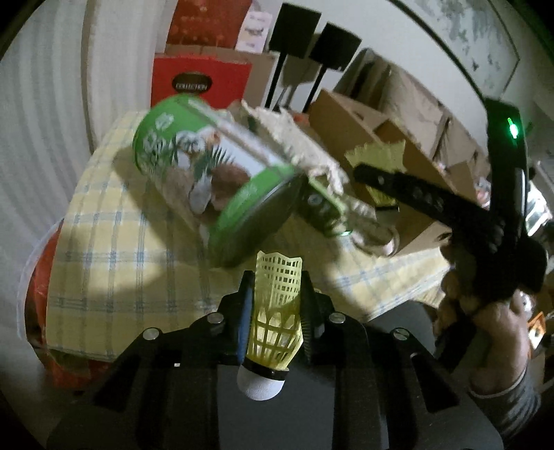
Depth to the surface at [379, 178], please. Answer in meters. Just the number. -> 0.152
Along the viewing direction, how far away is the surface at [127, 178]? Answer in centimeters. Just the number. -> 21.2
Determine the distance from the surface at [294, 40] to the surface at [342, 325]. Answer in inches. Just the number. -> 34.4
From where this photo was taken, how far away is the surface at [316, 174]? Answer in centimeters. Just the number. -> 27.4
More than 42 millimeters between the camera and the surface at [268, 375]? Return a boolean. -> True
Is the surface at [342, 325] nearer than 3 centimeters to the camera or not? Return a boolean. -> False
